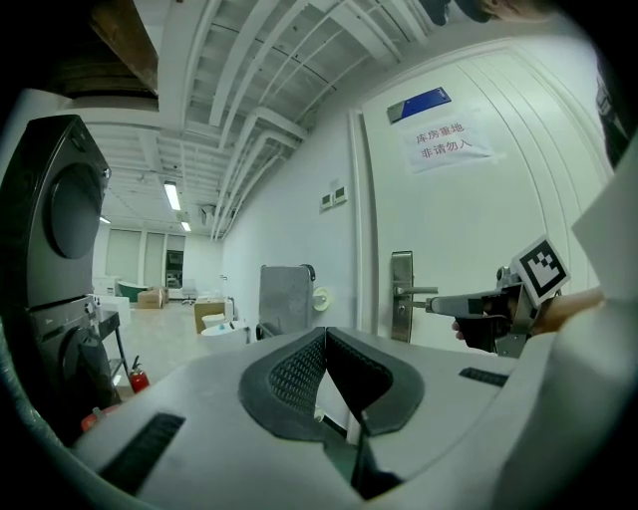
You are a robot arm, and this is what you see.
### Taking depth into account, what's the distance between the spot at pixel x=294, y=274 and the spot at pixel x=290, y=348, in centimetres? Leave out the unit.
66.6

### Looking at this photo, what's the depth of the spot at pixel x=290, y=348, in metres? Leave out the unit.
0.075

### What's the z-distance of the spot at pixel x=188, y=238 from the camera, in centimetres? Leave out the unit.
354.7

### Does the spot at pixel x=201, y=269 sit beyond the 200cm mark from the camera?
Yep

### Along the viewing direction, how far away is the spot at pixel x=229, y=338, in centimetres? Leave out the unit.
168.7

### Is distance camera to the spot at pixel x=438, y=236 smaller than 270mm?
Nope

